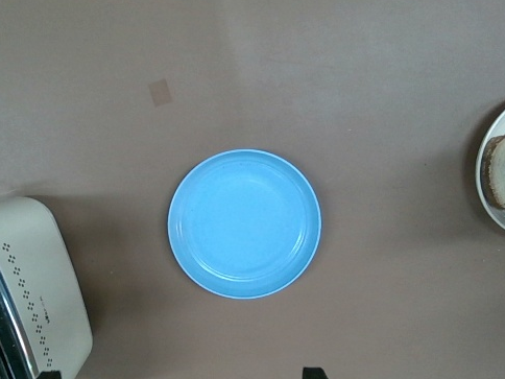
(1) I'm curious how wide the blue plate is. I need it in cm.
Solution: 20.2
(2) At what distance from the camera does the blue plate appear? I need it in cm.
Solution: 54.3
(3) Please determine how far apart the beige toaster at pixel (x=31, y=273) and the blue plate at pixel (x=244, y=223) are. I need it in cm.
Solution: 26.7
